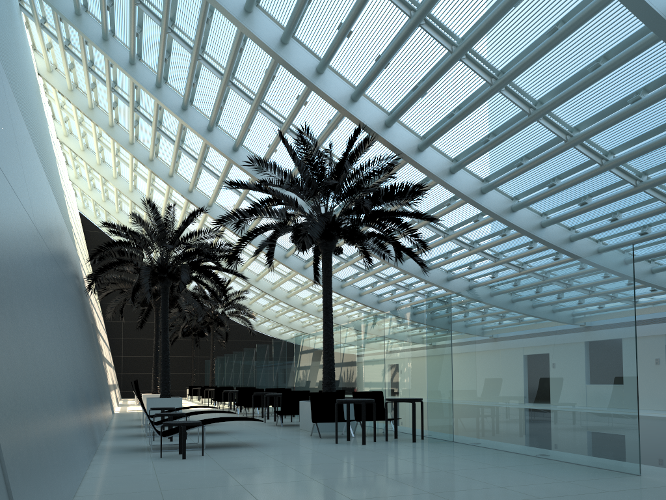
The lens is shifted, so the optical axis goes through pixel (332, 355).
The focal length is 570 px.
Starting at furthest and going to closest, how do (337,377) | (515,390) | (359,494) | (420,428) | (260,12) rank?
(337,377) → (260,12) → (420,428) → (515,390) → (359,494)

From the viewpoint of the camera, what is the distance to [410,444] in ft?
31.8

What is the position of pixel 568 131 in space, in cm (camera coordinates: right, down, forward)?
(460, -439, 1110)

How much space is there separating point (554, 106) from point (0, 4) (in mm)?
10396

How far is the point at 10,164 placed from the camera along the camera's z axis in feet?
21.0

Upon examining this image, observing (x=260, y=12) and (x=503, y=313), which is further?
(x=260, y=12)

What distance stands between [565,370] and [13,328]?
639cm

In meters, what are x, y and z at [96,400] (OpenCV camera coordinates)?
(-5.06, 0.95, 12.14)

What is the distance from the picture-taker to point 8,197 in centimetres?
568

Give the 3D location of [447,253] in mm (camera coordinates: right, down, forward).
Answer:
(3832, -3423, 19038)

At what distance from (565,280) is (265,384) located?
673 inches

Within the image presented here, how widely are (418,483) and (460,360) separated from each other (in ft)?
14.0

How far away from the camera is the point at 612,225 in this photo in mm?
13490

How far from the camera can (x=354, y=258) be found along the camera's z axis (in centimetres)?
2170

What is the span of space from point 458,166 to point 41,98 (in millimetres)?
14966

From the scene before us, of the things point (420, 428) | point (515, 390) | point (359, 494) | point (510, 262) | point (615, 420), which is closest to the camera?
point (359, 494)

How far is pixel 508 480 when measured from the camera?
245 inches

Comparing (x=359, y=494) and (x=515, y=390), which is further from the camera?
(x=515, y=390)

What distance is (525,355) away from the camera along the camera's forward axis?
8.29 m

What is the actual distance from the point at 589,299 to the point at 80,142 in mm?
26697

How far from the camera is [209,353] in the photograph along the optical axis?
4204cm

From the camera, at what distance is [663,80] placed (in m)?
9.41

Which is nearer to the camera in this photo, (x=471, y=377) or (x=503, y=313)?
(x=503, y=313)
